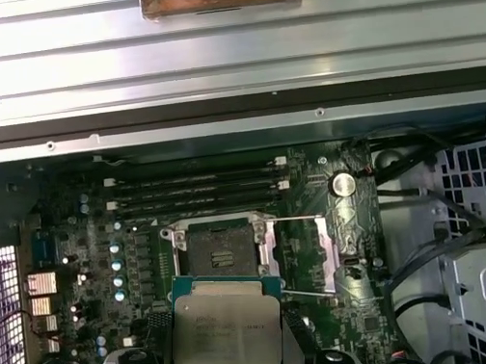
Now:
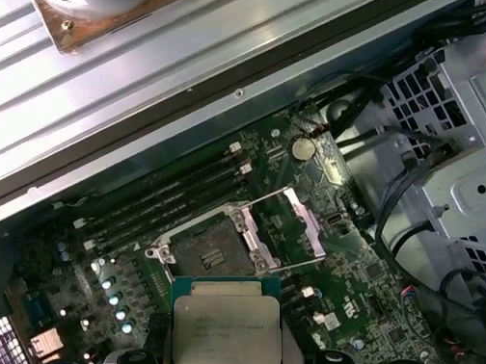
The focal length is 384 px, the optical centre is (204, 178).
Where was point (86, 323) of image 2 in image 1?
[83, 278]
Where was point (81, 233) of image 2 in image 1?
[107, 192]
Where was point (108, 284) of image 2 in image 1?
[116, 249]
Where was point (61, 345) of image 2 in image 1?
[54, 290]
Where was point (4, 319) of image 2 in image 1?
[11, 247]
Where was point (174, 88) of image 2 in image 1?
[238, 86]
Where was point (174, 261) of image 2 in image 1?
[185, 248]
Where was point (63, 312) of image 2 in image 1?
[65, 260]
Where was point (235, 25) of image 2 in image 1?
[317, 45]
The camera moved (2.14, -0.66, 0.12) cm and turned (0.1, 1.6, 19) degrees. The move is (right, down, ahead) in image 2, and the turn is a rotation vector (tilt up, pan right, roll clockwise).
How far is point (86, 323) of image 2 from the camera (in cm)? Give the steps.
In image 1: (83, 278)
Lens distortion: small
Corrected for the turn = (83, 278) rotated by (-0.1, -1.6, -19) degrees = (111, 316)
Parallax in x = 111 - 86 = 25 px
Pixels from centre = 111 - 204 = -93 px
Depth = (focal length × move right - pixels from centre × move ahead) / parallax = (384 × 2.14 - (-93) × 0.12) / 25 = (821.76 - (-11.16)) / 25 = 832.92 / 25 = 33.3 cm
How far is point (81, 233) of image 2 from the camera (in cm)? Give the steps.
In image 1: (107, 192)
Lens distortion: small
Corrected for the turn = (107, 192) rotated by (-0.1, -1.6, -19) degrees = (106, 226)
Parallax in x = 106 - 81 = 25 px
Pixels from centre = 106 - 204 = -98 px
Depth = (focal length × move right - pixels from centre × move ahead) / parallax = (384 × 2.14 - (-98) × 0.12) / 25 = (821.76 - (-11.76)) / 25 = 833.52 / 25 = 33.3 cm
